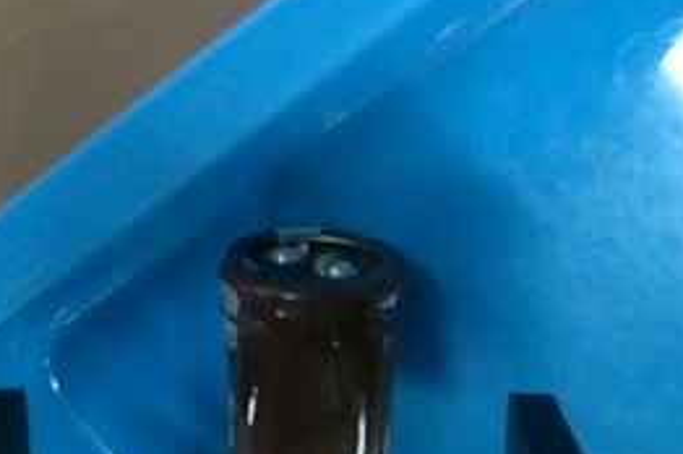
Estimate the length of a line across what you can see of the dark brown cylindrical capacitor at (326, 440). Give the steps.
Actual span ≈ 2.3 cm
Edges: (232, 439), (386, 442)
Span in the image = √((386 − 232)² + (442 − 439)²) = 154 px
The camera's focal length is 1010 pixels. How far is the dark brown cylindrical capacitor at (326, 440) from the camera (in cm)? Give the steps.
Depth = focal length × actual span ÷ span in the image = 1010 × 2.3 ÷ 154 = 15.1 cm
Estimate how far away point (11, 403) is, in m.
0.15
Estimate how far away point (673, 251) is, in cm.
17.1
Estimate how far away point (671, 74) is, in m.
0.17
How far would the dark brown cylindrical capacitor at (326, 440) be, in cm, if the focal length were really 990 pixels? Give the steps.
Depth = focal length × actual span ÷ span in the image = 990 × 2.3 ÷ 154 = 14.8 cm
